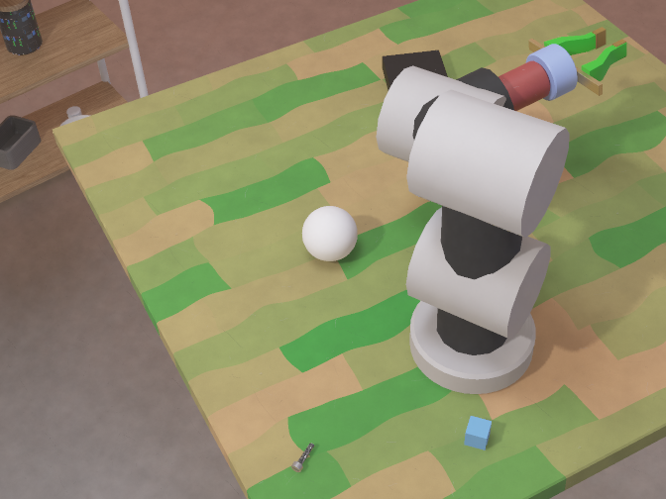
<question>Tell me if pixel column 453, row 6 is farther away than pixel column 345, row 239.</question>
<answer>Yes.</answer>
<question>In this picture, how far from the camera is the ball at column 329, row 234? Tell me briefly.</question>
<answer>Depth: 3.9 feet.</answer>
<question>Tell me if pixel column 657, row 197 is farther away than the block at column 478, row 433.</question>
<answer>Yes.</answer>
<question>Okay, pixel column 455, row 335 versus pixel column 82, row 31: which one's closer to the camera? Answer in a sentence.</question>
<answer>Pretty sure it's pixel column 455, row 335.</answer>
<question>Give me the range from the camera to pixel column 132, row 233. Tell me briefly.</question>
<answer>Around 4.2 feet.</answer>
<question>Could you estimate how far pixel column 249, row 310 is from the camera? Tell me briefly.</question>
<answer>3.9 feet from the camera.</answer>
